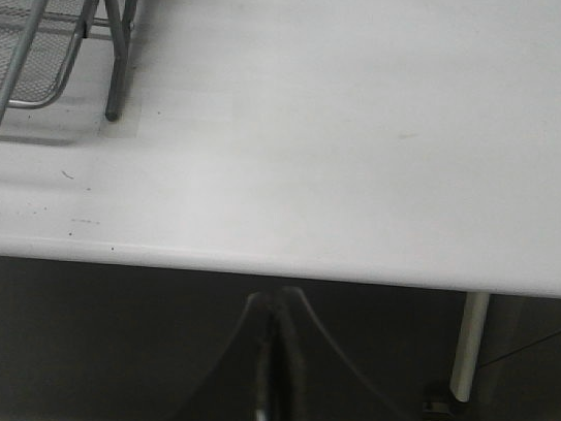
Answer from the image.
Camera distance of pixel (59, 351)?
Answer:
Around 97.9 centimetres.
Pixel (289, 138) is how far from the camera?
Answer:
Around 41.0 centimetres.
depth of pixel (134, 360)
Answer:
Around 98.9 centimetres.
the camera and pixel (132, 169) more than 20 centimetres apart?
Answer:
Yep.
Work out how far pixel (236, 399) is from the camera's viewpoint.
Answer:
Around 7.3 centimetres.
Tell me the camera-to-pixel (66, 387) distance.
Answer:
Around 96.2 centimetres.
